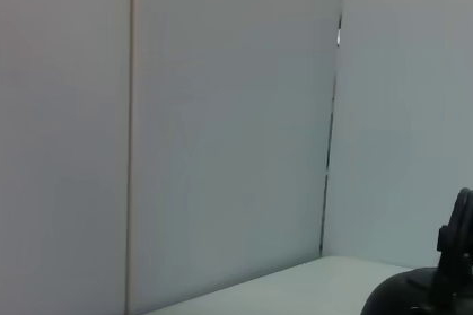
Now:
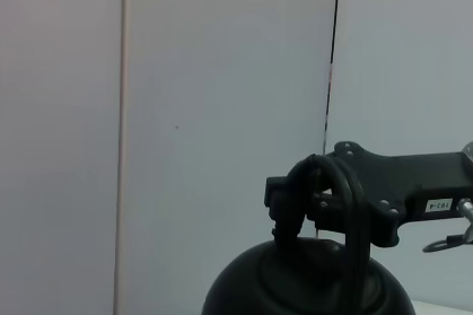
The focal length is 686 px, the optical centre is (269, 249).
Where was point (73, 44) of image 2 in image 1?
[84, 15]
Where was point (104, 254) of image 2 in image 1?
[116, 222]
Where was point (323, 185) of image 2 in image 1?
moved
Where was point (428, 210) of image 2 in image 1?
moved
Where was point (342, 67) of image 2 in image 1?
[350, 37]
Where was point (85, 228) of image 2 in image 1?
[97, 197]
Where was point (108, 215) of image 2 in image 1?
[120, 183]
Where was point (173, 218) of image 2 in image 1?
[182, 187]
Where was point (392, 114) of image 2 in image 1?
[399, 84]
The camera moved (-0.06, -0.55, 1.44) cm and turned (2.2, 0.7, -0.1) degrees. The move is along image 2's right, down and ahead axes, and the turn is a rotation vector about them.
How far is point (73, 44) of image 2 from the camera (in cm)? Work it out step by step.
Same point in image 1: (84, 15)
Lens distortion: small
With the camera's turn undone = (84, 15) rotated by (-2.2, -0.7, 0.1) degrees = (78, 43)
Parallax in x = 78 − 73 = 5 px, too small to triangulate
Estimated depth ≈ 55.0 cm
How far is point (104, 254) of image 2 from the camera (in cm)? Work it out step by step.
Same point in image 1: (116, 222)
Lens distortion: small
With the camera's turn undone = (116, 222) rotated by (-2.2, -0.7, 0.1) degrees = (107, 248)
Parallax in y = 248 − 254 = -6 px, too small to triangulate
Estimated depth ≈ 61.3 cm
